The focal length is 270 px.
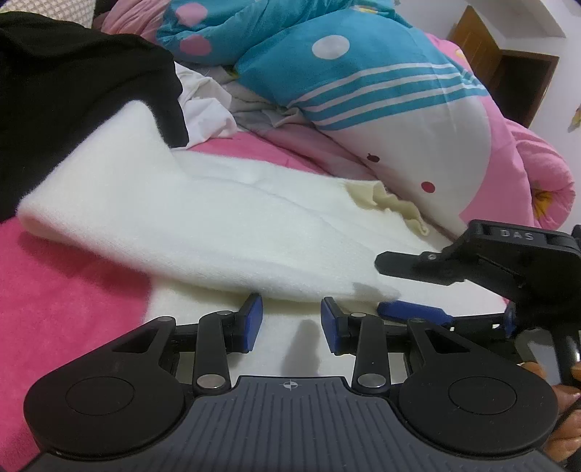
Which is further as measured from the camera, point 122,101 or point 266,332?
point 122,101

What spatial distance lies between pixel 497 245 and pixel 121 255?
198mm

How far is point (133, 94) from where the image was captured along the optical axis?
0.22 meters

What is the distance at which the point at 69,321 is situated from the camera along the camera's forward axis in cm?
9.8

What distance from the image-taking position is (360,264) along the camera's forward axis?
8.35 inches

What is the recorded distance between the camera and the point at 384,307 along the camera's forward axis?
18.7 cm

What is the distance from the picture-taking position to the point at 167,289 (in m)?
0.14

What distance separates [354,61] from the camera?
1.065 ft

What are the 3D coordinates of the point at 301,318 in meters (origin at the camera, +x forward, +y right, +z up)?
(0.167, 0.006, -0.049)

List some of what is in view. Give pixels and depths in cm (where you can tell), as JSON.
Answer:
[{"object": "black garment", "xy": [73, 94]}, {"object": "cream-white knit sweater", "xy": [225, 225], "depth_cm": 18.1}]

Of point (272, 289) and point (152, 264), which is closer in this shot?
point (152, 264)

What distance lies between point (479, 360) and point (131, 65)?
1.124 feet

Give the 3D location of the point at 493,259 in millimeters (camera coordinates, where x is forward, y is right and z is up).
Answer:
(118, 109, -11)

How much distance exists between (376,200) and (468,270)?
243 mm

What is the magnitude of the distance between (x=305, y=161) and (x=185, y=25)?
1.147ft

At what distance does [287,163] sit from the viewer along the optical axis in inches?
15.20

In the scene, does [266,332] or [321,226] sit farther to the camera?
[321,226]

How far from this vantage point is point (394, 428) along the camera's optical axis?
4.6 cm
